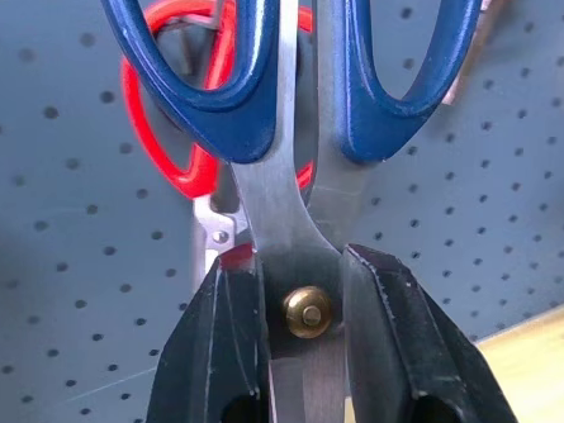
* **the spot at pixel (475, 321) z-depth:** 37.0 cm.
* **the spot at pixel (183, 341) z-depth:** 7.4 cm.
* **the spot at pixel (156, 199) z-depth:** 24.3 cm.
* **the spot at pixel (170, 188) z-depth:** 24.3 cm.
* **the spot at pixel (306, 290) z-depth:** 9.9 cm.
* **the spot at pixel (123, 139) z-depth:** 22.4 cm.
